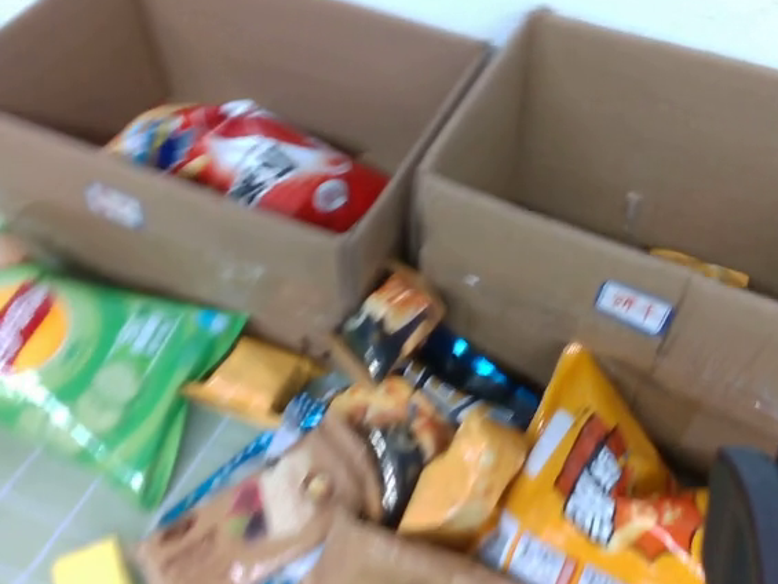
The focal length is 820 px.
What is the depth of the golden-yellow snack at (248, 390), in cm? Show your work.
Actual size ≈ 5.4 cm
Opposite edges: (238, 416), (267, 343)
Apparent size = √((267 − 238)² + (416 − 343)²) = 79 px
Distance from the camera = focal length × actual size ÷ apparent size = 820 × 5.4 ÷ 79 = 56.1 cm
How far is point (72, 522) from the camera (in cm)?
51.2
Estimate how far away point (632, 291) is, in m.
0.427
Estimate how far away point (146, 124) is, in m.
0.602
